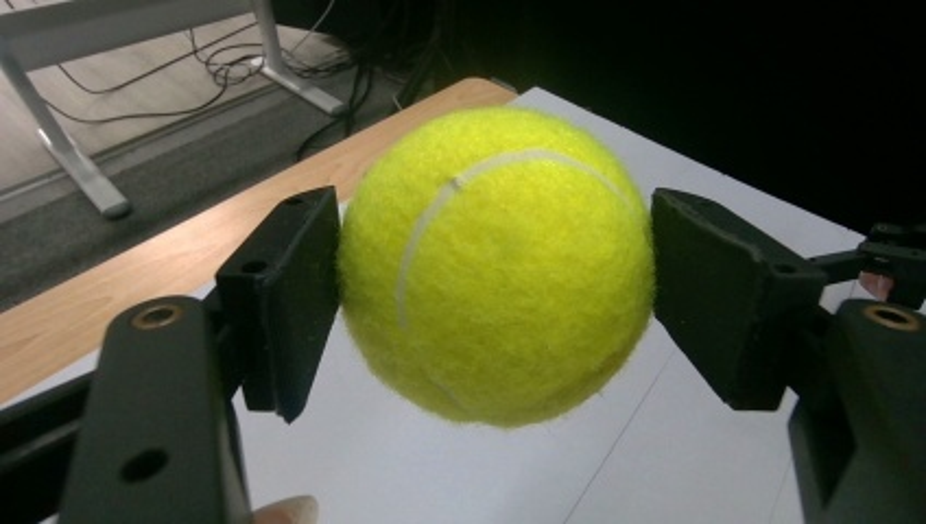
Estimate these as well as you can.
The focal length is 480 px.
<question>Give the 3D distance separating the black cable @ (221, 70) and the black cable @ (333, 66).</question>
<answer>About 44.7 centimetres.</answer>
